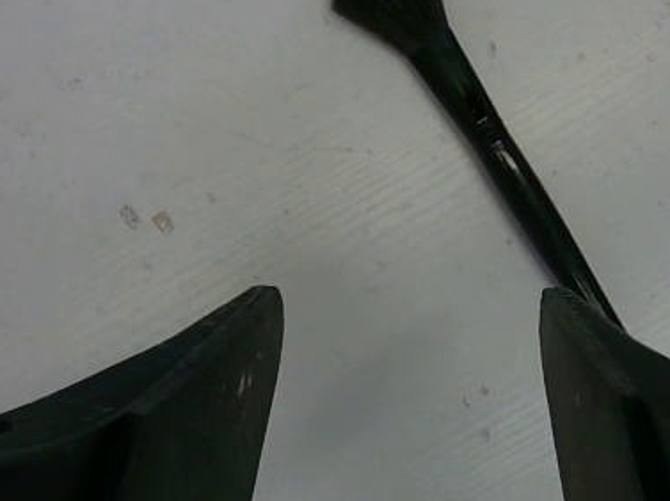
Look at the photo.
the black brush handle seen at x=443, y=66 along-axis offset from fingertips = 4.6 in.
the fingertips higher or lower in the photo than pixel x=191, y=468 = Higher.
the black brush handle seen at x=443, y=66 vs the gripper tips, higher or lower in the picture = Higher.
